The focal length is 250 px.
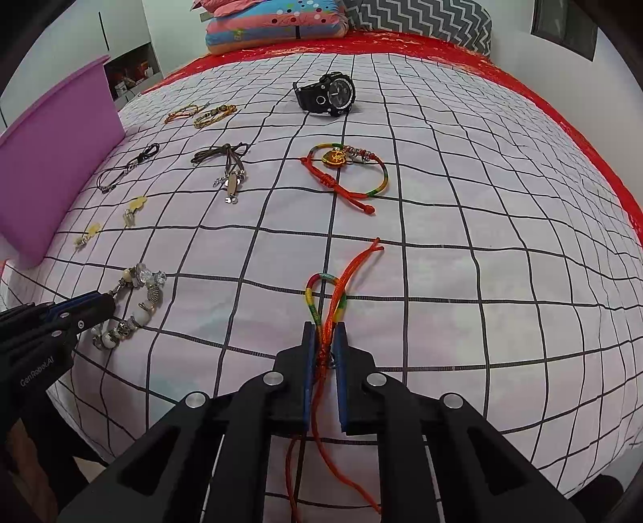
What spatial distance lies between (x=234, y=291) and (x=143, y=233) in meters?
0.110

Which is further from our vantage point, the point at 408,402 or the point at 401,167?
the point at 401,167

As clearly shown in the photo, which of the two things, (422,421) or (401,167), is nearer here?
(422,421)

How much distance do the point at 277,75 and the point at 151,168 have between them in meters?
0.323

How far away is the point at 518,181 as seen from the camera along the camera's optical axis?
6.97 inches

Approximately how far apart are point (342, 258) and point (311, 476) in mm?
120

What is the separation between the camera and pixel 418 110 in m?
0.246

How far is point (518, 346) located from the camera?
0.347 feet

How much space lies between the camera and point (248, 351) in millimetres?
118

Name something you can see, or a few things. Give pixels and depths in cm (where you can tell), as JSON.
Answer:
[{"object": "black wristwatch", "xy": [328, 94], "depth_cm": 21.5}, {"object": "red cord bracelet", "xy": [325, 305]}, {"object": "red braided bracelet", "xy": [345, 172]}]

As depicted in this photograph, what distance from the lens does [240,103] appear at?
0.284 meters

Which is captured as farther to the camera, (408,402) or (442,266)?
(442,266)

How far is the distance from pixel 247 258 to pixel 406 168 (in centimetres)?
14.4

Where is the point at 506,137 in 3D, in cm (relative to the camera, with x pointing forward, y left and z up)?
(22.3, -24.5, 18.3)

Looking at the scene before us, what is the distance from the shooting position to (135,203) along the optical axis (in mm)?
184

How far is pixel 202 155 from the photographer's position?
21.0cm

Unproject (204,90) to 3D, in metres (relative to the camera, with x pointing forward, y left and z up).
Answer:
(0.366, 0.248, 0.386)

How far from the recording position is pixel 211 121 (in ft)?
0.839
